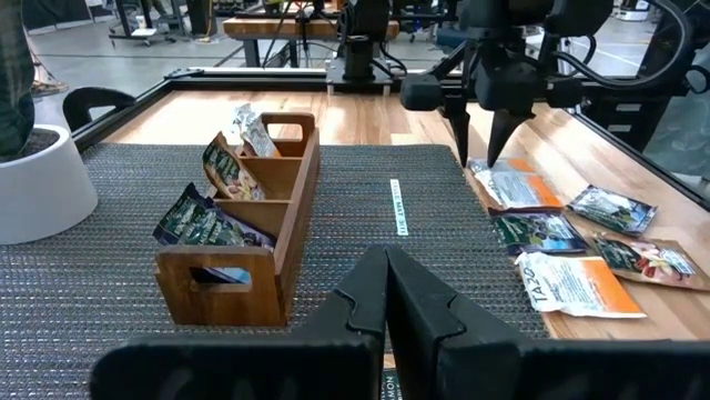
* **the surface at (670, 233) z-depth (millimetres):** 339
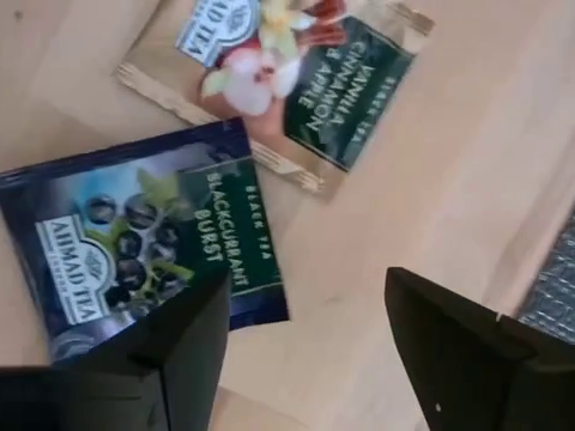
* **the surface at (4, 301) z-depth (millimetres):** 123
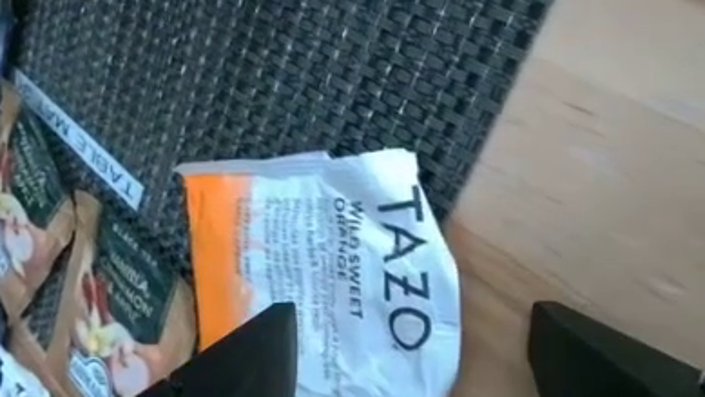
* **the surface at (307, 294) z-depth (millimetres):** 131
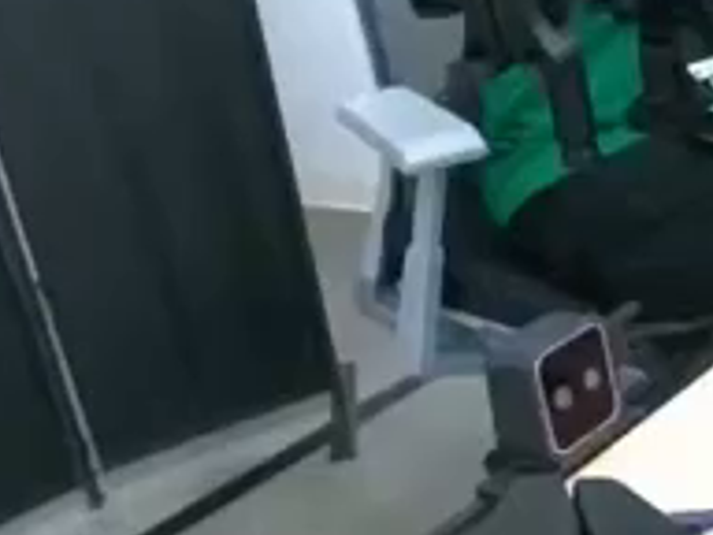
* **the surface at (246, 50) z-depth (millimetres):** 2018
